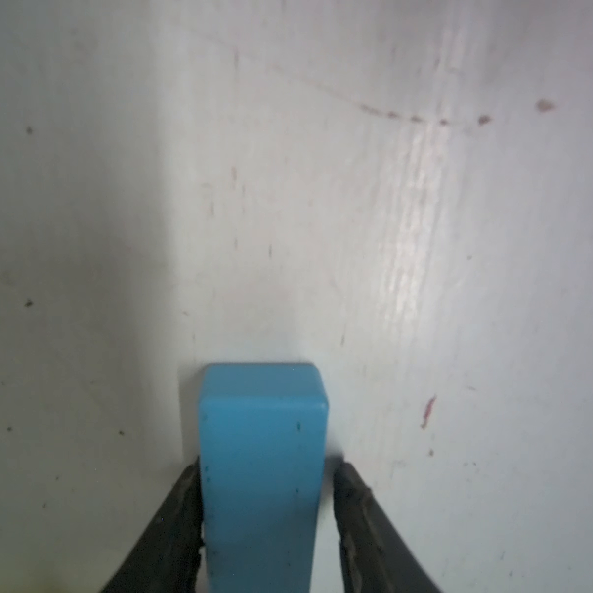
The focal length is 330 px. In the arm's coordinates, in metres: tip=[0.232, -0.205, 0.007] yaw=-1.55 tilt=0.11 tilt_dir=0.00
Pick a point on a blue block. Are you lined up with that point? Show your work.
Blue block: at (263, 451)
Spot straight below the gripper: (270, 480)
Gap right in the picture ≈ -0.002 m
Gap up in the picture ≈ 0.022 m
Picture right, in the arm's axes = (cos(yaw), sin(yaw)) = (cos(-1.55), sin(-1.55)) = (0.021, -1.000)
Picture up, in the arm's axes = (-sin(yaw), cos(yaw)) = (1.000, 0.021)
Move = gap right × picture right + gap up × picture up = -0.002 × (0.021, -1.000) + 0.022 × (1.000, 0.021) = (0.022, 0.002) m
Target = tip + move = (0.232, -0.205) + (0.022, 0.002) = (0.254, -0.203) m
Length of the move = √(0.022² + 0.002²) = 0.022 m
Lined up (within 0.02 m)? 0.022 ≥ 0.02, so no
